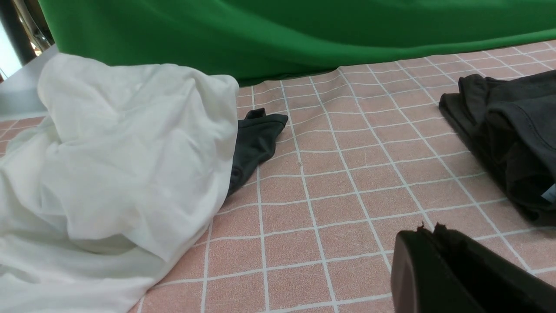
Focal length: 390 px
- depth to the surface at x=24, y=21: 117 centimeters
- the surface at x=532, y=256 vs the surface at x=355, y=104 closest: the surface at x=532, y=256
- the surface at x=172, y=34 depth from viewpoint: 60 centimeters
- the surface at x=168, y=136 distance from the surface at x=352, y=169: 20 centimeters
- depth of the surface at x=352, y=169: 41 centimeters
